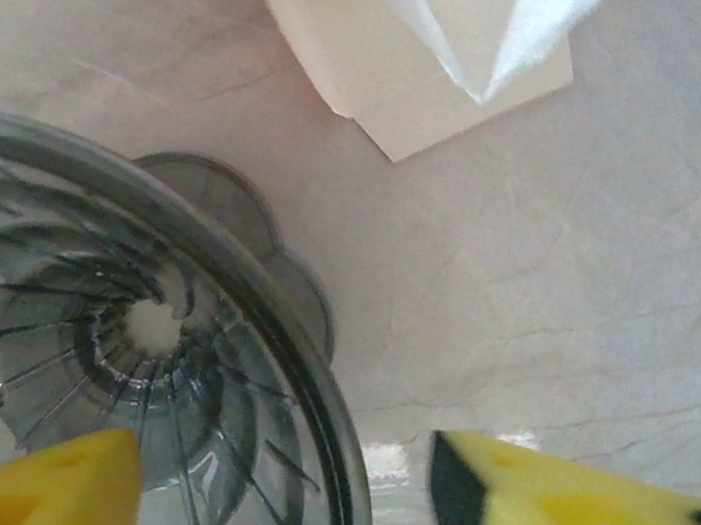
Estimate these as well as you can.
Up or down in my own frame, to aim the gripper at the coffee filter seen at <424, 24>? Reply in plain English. For pointing at the coffee filter seen at <424, 24>, the required vertical shift in the end effector's frame is up.
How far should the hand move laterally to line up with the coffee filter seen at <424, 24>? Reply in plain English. The left/right gap between the gripper fingers and the coffee filter seen at <424, 24> measures 3.2 centimetres to the right.
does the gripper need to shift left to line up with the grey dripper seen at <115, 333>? yes
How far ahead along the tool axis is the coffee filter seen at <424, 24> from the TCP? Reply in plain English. For the fingertips to be even with the coffee filter seen at <424, 24>, the arm must advance 6.8 centimetres.
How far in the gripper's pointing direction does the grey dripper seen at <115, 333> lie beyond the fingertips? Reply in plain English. The grey dripper seen at <115, 333> lies ahead of the gripper tips, along the gripper axis, by 5.6 centimetres.
